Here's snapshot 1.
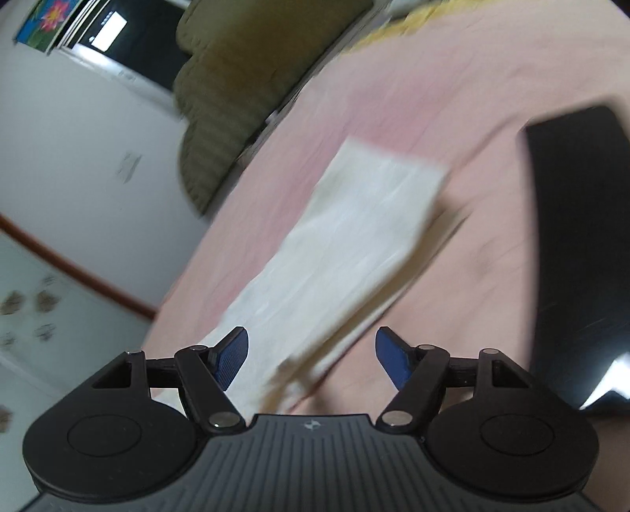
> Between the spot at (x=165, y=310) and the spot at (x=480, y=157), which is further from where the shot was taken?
spot at (x=165, y=310)
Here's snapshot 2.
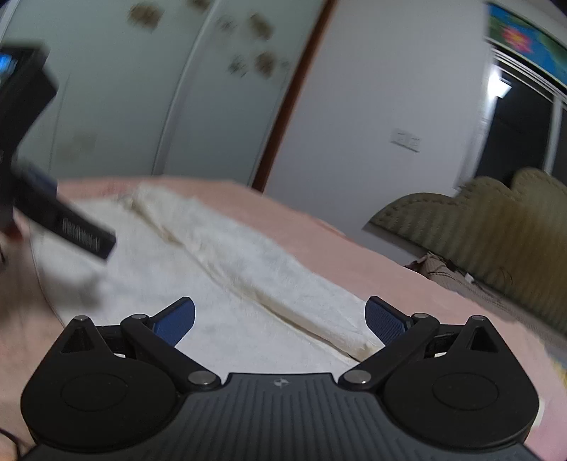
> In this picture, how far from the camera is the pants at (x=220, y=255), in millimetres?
347
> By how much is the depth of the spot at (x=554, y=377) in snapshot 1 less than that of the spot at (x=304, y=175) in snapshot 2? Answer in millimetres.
1569
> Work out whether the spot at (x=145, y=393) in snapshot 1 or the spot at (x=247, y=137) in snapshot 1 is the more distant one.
spot at (x=247, y=137) in snapshot 1
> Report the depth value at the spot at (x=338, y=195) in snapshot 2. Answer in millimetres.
1571
